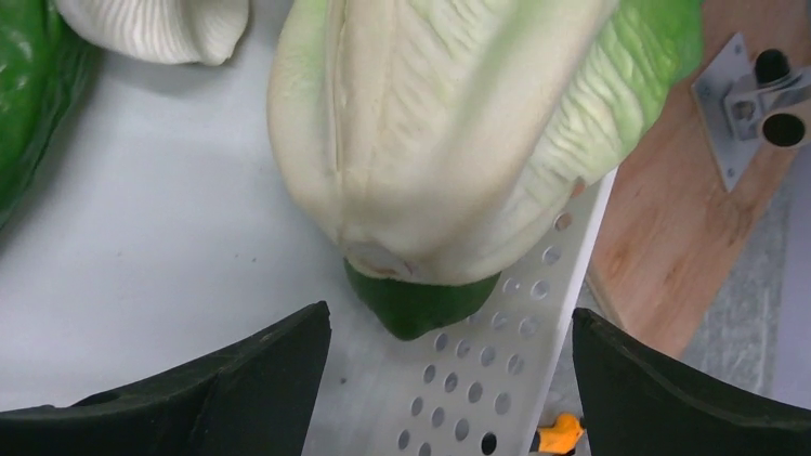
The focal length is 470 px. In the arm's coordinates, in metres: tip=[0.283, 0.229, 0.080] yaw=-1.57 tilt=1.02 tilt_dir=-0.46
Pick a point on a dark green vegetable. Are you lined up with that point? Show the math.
Dark green vegetable: at (47, 59)
Spot straight below the gripper: (424, 312)
Gap right in the image ≈ -0.102 m
Gap up in the image ≈ 0.073 m
Image right, in the arm's axes = (cos(yaw), sin(yaw)) = (cos(-1.57), sin(-1.57)) = (0.001, -1.000)
Image up, in the arm's axes = (-sin(yaw), cos(yaw)) = (1.000, 0.001)
Move = gap right × image right + gap up × image up = -0.102 × (0.001, -1.000) + 0.073 × (1.000, 0.001) = (0.073, 0.102) m
Target = tip + move = (0.283, 0.229) + (0.073, 0.102) = (0.356, 0.331) m
Length of the move = √(0.073² + 0.102²) = 0.125 m
Lined up (within 0.02 m)? 0.125 ≥ 0.02, so no
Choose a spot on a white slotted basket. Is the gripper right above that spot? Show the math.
White slotted basket: at (165, 253)
Spot straight below the gripper: (424, 312)
Gap right in the image ≈ -0.074 m
Gap up in the image ≈ 0.020 m
Image right, in the arm's axes = (cos(yaw), sin(yaw)) = (cos(-1.57), sin(-1.57)) = (0.001, -1.000)
Image up, in the arm's axes = (-sin(yaw), cos(yaw)) = (1.000, 0.001)
Move = gap right × image right + gap up × image up = -0.074 × (0.001, -1.000) + 0.020 × (1.000, 0.001) = (0.020, 0.074) m
Target = tip + move = (0.283, 0.229) + (0.020, 0.074) = (0.303, 0.303) m
Length of the move = √(0.020² + 0.074²) = 0.077 m
Lined up (within 0.02 m)? 0.077 ≥ 0.02, so no
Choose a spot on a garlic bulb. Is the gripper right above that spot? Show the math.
Garlic bulb: at (161, 31)
Spot straight below the gripper: (424, 312)
Gap right in the image ≈ -0.076 m
Gap up in the image ≈ 0.087 m
Image right, in the arm's axes = (cos(yaw), sin(yaw)) = (cos(-1.57), sin(-1.57)) = (0.001, -1.000)
Image up, in the arm's axes = (-sin(yaw), cos(yaw)) = (1.000, 0.001)
Move = gap right × image right + gap up × image up = -0.076 × (0.001, -1.000) + 0.087 × (1.000, 0.001) = (0.087, 0.076) m
Target = tip + move = (0.283, 0.229) + (0.087, 0.076) = (0.370, 0.305) m
Length of the move = √(0.087² + 0.076²) = 0.116 m
Lined up (within 0.02 m)? 0.116 ≥ 0.02, so no
